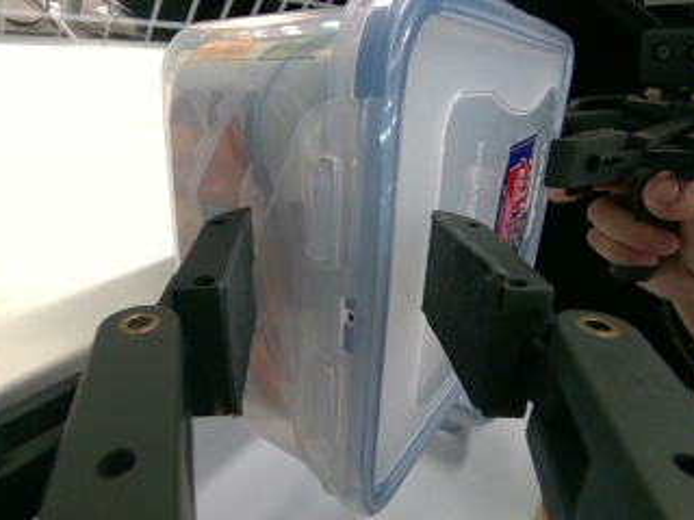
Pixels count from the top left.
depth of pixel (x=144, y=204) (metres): 0.44
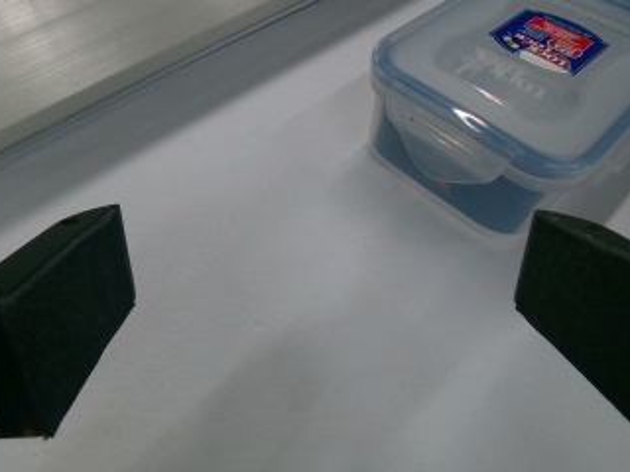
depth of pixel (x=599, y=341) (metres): 0.08
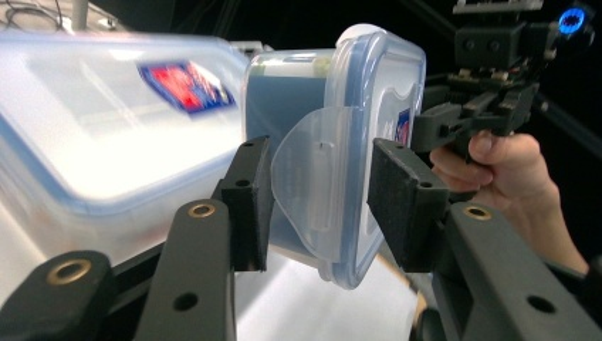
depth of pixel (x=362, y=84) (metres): 0.11
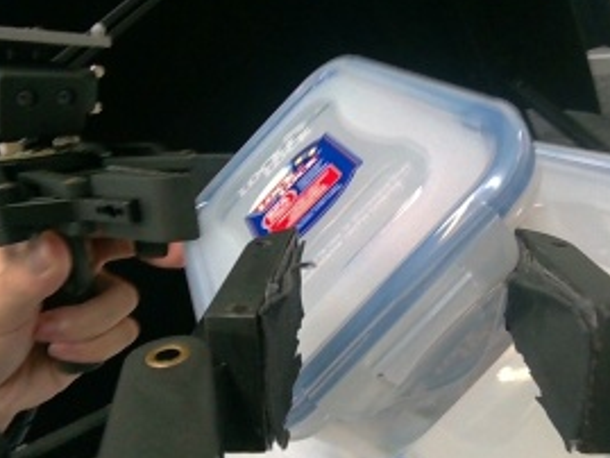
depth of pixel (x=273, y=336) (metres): 0.08
